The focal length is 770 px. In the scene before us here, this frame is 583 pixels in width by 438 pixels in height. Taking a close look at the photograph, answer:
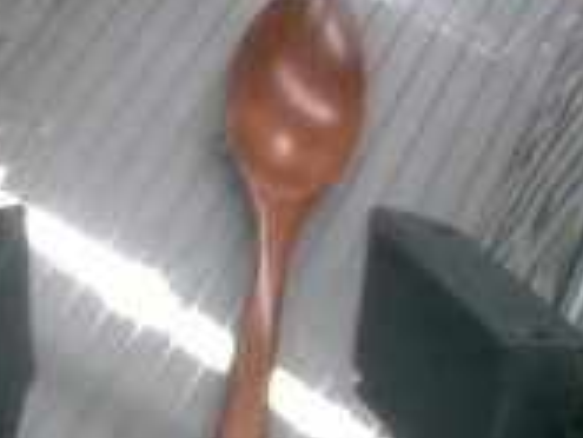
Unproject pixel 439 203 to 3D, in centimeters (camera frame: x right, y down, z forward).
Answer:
(4.2, -0.5, 24.2)

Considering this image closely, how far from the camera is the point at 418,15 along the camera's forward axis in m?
0.262

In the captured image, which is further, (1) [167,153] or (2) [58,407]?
(1) [167,153]

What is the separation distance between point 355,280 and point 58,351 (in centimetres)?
8.6

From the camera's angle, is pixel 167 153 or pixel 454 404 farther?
pixel 167 153

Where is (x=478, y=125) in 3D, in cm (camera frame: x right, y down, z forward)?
(5.6, -2.9, 25.3)

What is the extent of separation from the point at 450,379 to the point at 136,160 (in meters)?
0.160

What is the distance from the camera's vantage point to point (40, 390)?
0.200 metres

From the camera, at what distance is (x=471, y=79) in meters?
0.258

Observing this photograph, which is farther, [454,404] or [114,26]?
[114,26]

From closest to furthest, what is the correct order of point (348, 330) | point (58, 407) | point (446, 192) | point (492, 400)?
point (492, 400), point (58, 407), point (348, 330), point (446, 192)

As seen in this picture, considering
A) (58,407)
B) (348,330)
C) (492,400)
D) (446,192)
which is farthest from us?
(446,192)

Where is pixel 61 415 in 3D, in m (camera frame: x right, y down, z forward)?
(-0.061, 0.053, 0.199)

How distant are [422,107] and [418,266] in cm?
17.0

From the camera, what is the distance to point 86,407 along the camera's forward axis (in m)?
0.201

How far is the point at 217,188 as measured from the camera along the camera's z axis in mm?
228

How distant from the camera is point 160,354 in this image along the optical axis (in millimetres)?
210

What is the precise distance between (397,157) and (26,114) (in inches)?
4.46

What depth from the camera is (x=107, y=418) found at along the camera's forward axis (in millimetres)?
201

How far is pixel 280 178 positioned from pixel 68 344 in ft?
0.247

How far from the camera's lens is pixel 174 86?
23.7cm

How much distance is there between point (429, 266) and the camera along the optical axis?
0.285 feet

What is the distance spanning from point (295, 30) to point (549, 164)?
0.076 metres
